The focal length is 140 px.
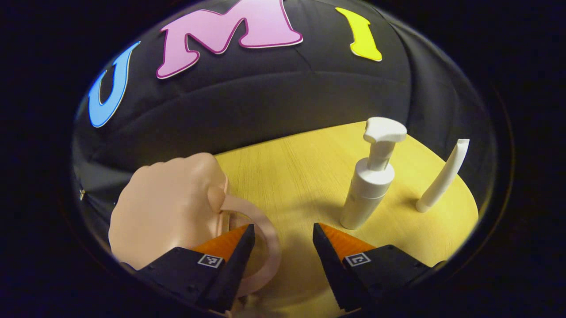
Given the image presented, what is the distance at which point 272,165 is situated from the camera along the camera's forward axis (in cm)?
37.5

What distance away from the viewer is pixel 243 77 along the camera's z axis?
281 mm

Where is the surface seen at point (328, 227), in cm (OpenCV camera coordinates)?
(4.7, 7.7, 12.6)

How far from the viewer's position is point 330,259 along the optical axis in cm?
7.6

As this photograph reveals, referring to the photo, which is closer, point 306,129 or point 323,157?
point 323,157

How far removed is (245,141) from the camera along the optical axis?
43.7 centimetres

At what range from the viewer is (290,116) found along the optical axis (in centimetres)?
40.3

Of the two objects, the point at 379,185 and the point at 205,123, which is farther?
the point at 205,123

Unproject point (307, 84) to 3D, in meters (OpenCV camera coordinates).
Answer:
(0.070, -0.244, 0.336)

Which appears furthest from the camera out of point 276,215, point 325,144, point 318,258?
point 325,144

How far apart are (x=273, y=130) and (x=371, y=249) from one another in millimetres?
414

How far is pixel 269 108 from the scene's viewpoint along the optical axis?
0.366m

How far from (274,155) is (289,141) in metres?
0.080

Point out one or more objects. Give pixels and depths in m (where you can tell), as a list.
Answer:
- white tube [442,176]
- white pump bottle [369,184]: 0.122 m
- wooden table [300,168]: 0.345 m
- small peach-pink suitcase [168,207]

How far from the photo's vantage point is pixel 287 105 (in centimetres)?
37.1

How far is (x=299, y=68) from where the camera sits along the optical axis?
29.8 cm

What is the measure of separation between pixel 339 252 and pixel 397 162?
345 millimetres

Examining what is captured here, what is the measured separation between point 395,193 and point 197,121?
1.738ft
